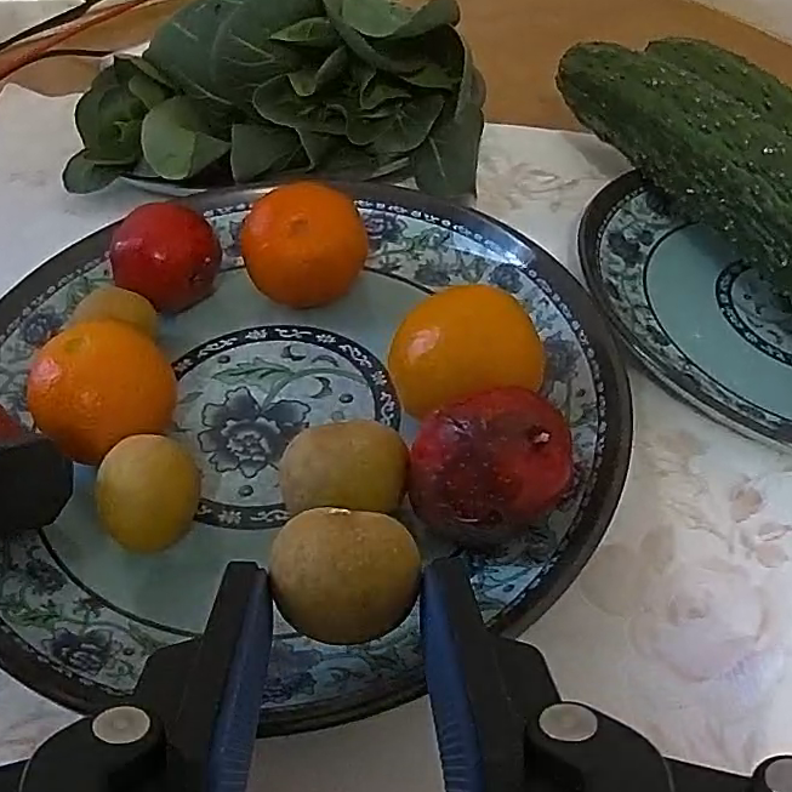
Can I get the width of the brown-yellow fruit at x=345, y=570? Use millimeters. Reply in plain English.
The brown-yellow fruit at x=345, y=570 has a width of 24 millimeters.
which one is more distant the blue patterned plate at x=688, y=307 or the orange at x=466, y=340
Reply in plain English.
Checking the blue patterned plate at x=688, y=307 against the orange at x=466, y=340, the farther from the camera turns out to be the blue patterned plate.
